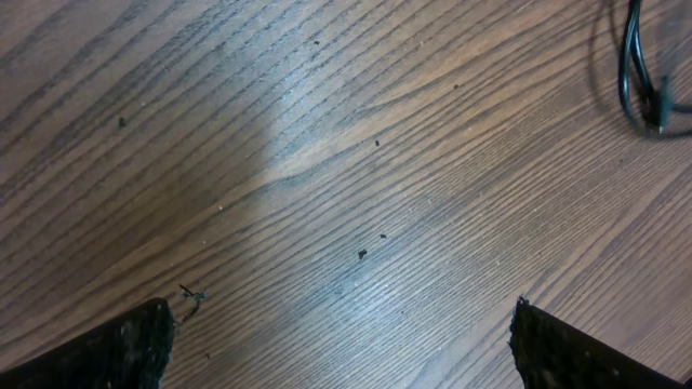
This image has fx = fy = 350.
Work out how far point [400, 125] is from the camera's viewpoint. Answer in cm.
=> Close to 19 centimeters.
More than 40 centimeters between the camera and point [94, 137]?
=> No.
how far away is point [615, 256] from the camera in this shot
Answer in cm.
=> It's 26 centimeters away.
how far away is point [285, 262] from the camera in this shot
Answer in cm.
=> Around 19 centimeters.
